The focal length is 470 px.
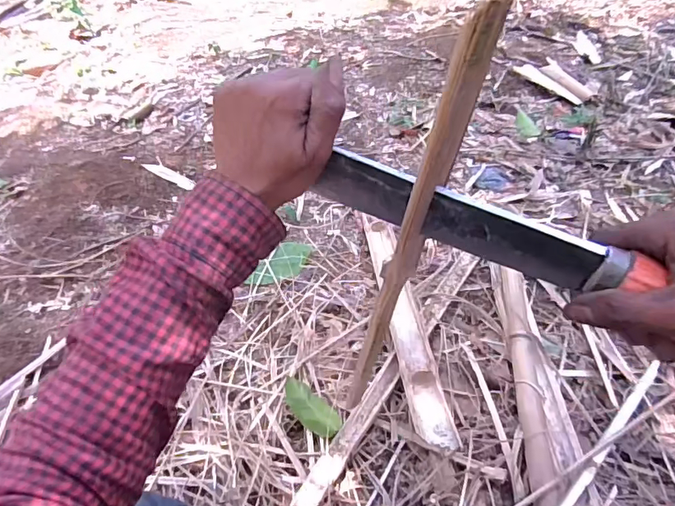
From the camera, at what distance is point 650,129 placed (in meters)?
1.401

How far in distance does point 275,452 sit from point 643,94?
1667 mm

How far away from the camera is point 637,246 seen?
25.4 centimetres

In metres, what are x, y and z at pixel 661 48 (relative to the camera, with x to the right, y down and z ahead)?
(1.336, -0.847, 1.911)

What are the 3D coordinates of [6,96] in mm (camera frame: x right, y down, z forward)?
(-1396, -660, 1924)

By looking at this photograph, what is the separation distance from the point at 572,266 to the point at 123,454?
28.5 centimetres

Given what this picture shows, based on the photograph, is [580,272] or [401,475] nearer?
[580,272]

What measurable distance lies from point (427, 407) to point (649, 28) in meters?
2.285

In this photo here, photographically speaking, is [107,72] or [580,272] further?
[107,72]

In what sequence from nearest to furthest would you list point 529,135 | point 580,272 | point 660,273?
1. point 660,273
2. point 580,272
3. point 529,135

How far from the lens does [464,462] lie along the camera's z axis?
26.63 inches

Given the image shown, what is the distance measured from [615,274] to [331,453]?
527 millimetres

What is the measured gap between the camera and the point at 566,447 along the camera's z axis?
26.91 inches

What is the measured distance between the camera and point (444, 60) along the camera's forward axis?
6.023 ft

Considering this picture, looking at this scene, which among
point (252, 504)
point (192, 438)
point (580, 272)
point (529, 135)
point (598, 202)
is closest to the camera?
point (580, 272)

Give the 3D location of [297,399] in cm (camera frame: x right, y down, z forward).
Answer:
(-6.3, 22.9, 73.7)

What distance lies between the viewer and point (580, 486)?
2.072 feet

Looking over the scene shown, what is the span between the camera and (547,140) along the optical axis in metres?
1.384

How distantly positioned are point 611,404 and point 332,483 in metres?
0.456

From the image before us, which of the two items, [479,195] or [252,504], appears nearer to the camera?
[252,504]

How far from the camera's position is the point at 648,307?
236 millimetres

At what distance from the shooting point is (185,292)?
0.925ft

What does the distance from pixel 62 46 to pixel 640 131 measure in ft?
8.575
